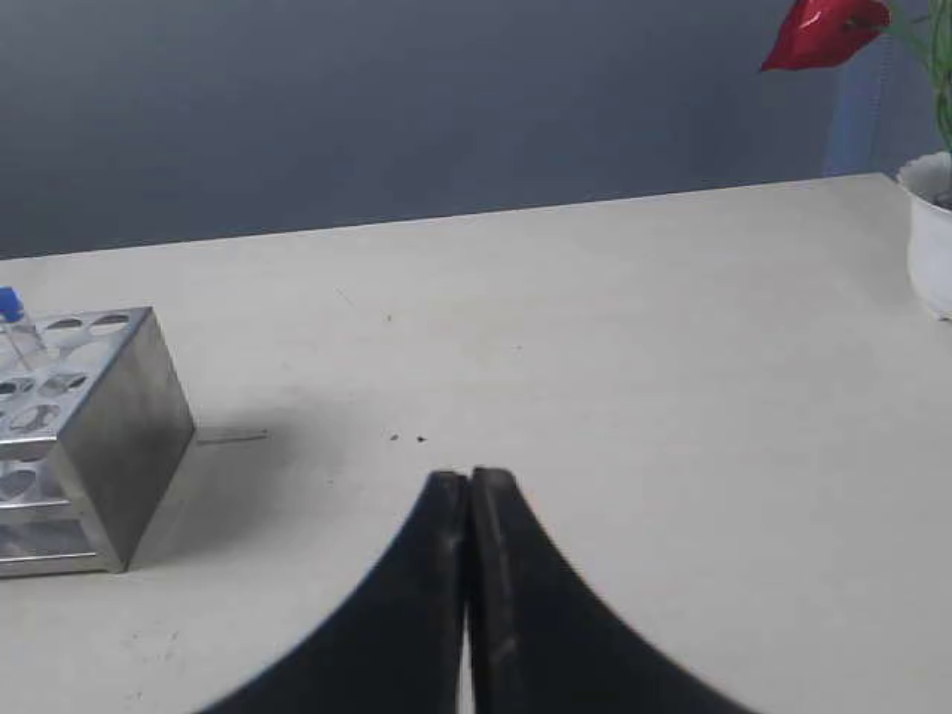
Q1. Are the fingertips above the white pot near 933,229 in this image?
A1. No.

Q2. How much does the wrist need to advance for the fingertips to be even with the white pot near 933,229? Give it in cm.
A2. 34.1 centimetres along the approach axis.

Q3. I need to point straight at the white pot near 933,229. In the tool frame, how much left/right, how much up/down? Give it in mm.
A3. You'd move 286 millimetres right and 31 millimetres down.

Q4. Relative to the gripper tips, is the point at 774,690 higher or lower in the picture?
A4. The point at 774,690 is lower in the picture.

